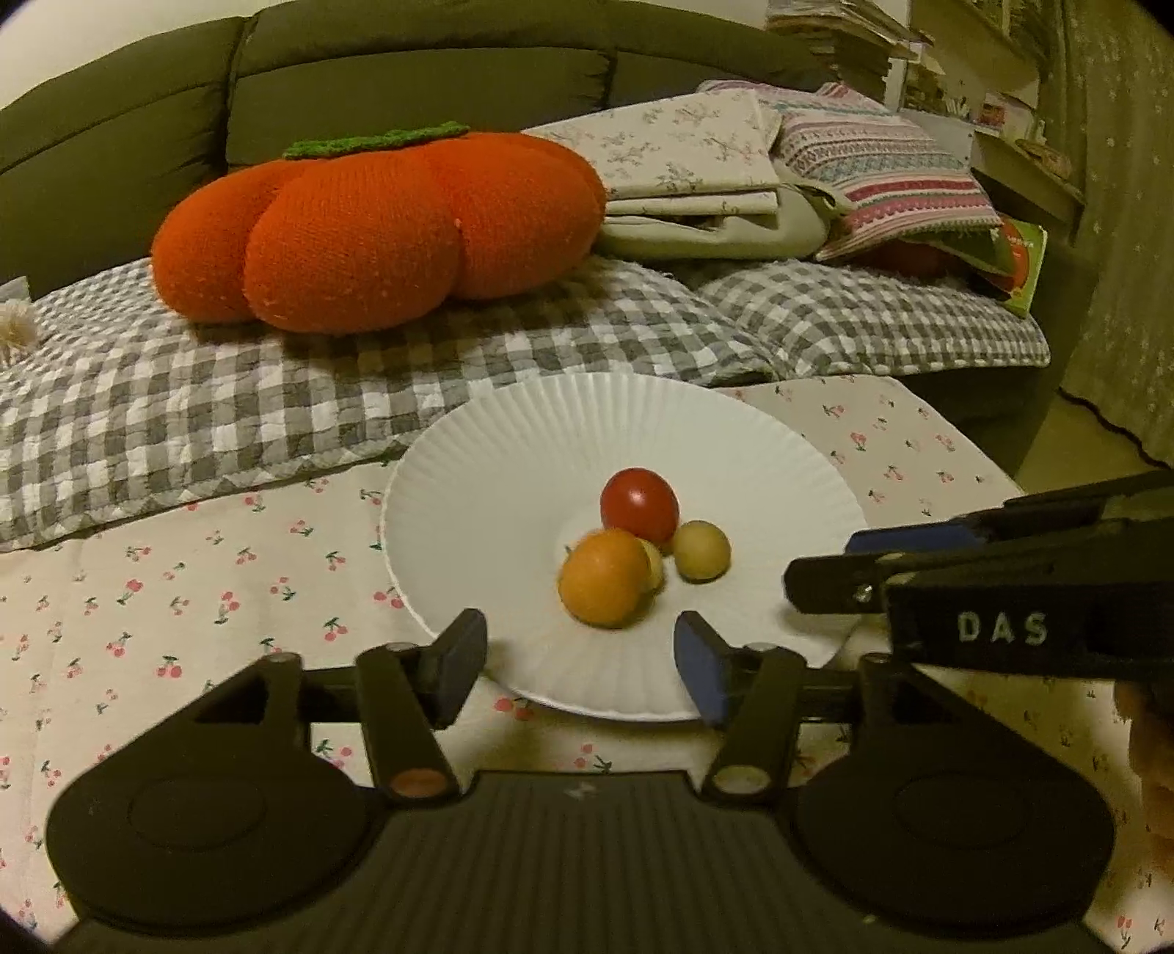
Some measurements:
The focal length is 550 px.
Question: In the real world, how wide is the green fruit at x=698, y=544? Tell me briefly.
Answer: It's about 1.0 in across.

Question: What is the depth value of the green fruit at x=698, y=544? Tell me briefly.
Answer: Estimated at 9.1 in.

